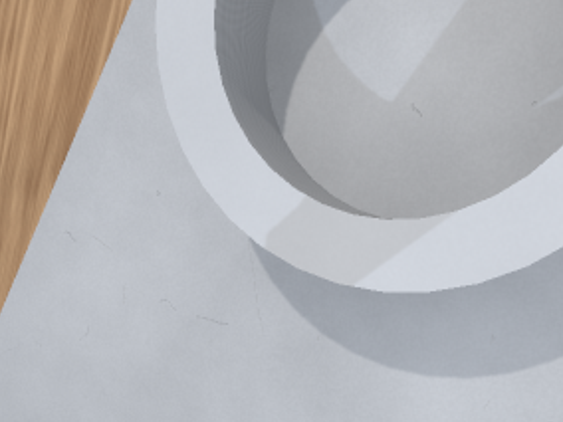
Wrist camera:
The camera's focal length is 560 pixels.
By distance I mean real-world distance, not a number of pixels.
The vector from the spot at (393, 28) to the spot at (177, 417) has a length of 11 cm.
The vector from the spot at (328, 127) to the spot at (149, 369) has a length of 8 cm.
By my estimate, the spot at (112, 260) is 16 cm from the camera.
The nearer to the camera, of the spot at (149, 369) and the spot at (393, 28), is the spot at (393, 28).
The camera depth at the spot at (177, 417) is 15 cm.
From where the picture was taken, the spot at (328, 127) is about 14 cm away.
